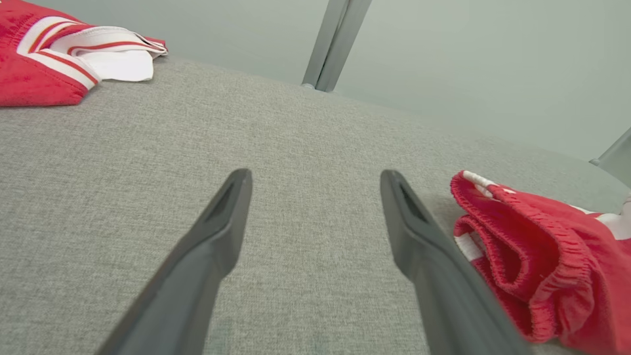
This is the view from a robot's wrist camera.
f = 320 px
[INFO] depth at the spot at (445, 110): 796 millimetres
[INFO] lens-to-spot at (431, 278) distance: 71 millimetres
[INFO] closest to lens, the spot at (26, 122) or the spot at (565, 126): The spot at (26, 122)
[INFO] the spot at (260, 51) depth (from camera): 625 millimetres
